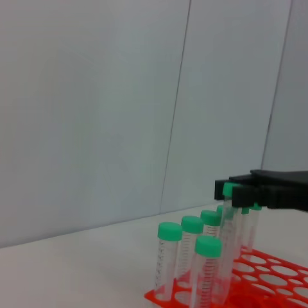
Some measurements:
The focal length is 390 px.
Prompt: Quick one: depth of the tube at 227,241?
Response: Roughly 38.0 cm from the viewpoint.

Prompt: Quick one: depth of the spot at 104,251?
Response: Roughly 55.7 cm from the viewpoint.

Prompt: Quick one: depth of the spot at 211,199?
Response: Roughly 90.0 cm from the viewpoint.

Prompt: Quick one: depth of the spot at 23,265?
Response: Roughly 48.0 cm from the viewpoint.

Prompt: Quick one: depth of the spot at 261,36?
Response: Roughly 92.1 cm from the viewpoint.

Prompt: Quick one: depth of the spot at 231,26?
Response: Roughly 82.7 cm from the viewpoint.

